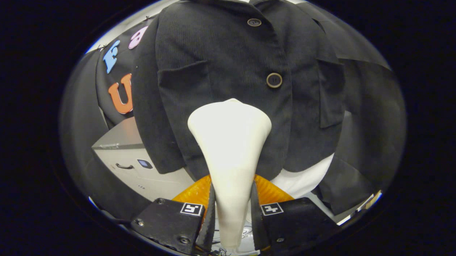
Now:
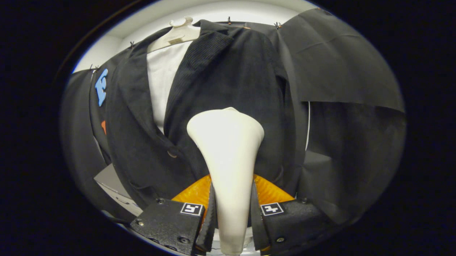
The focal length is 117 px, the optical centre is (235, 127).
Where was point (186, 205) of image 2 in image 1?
on the gripper
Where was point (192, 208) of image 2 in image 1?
on the gripper
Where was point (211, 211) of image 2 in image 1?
on the gripper
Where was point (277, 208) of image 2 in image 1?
on the gripper
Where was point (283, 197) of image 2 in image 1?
on the gripper
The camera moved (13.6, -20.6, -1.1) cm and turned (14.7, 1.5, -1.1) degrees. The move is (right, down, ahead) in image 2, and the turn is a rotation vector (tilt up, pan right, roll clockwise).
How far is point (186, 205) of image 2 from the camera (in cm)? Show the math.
Same point in image 1: it moves with the camera, so can't triangulate
Depth by eye ≈ 6.2 cm
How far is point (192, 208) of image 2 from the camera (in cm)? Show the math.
Same point in image 1: it moves with the camera, so can't triangulate
Depth by eye ≈ 6.0 cm
